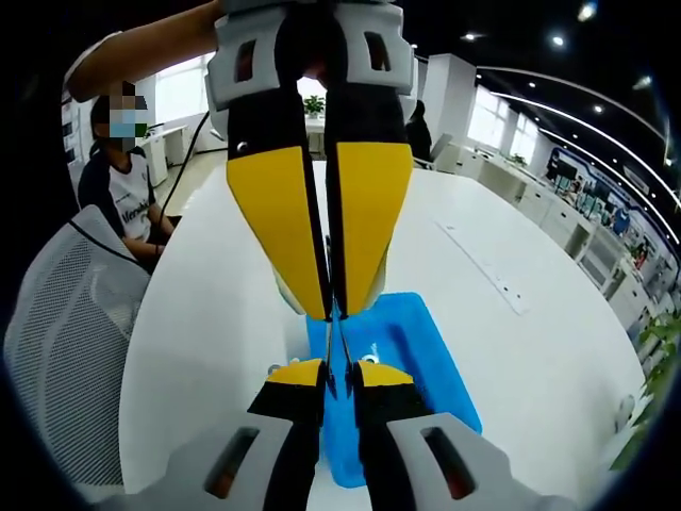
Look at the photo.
the depth at pixel (291, 256)?
[a] 2.8 cm
[b] 5.6 cm
[c] 1.4 cm
[d] 10.9 cm
[b]

How much distance separates the camera from pixel (220, 180)?
[a] 27.9 cm
[b] 56.4 cm
[c] 114.2 cm
[d] 230.9 cm
[b]

hey which is further back, pixel (485, 171) or pixel (211, 399)
[a] pixel (211, 399)
[b] pixel (485, 171)
[b]

Tell me which of pixel (318, 102) and pixel (409, 356) is more distant from the lens.
[a] pixel (318, 102)
[b] pixel (409, 356)
[a]

Quick one: depth of pixel (501, 154)?
[a] 237.8 cm
[b] 380.4 cm
[c] 608.3 cm
[b]

how far apart pixel (318, 102) and pixel (220, 180)
[a] 280.3 cm
[b] 133.9 cm
[a]

